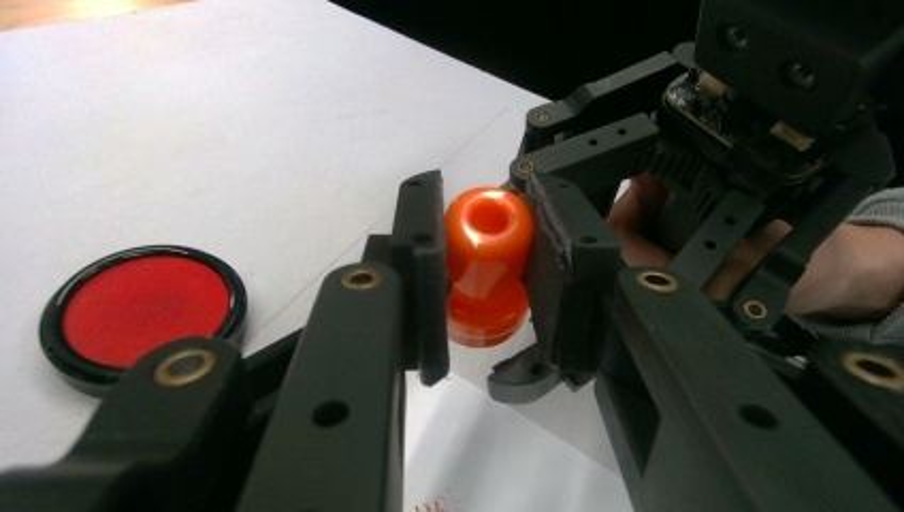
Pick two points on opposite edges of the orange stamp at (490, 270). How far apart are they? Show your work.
Actual size: about 3.7 cm
Endpoints: (490, 188), (490, 344)
Size in the image = 344 - 188 = 156 px
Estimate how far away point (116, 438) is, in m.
0.05
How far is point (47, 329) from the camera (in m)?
0.16
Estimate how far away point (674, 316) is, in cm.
6.7
